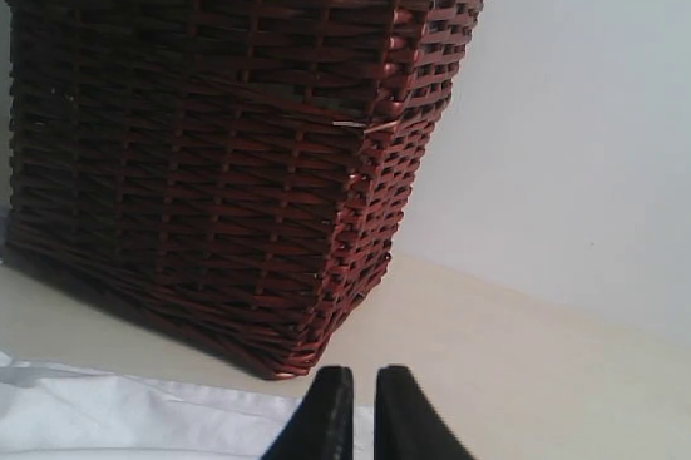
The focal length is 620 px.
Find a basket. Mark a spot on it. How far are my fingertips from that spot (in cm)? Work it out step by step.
Where the fingertips would meet: at (358, 403), depth ≈ 12.0 cm
Basket: at (222, 119), depth ≈ 39.4 cm
Forward = object depth − fingertip depth = 39.4 − 12.0 = 27.4 cm
Right of the fingertips ≈ -8.8 cm
Down from the fingertips ≈ -10.8 cm
Total distance = √(forward² + right² + down²) = √(27.4² + (-8.8)² + (-10.8)²) = 30.7 cm
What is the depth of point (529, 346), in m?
0.588
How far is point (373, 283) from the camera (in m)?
0.599
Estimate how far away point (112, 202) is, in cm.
44.9
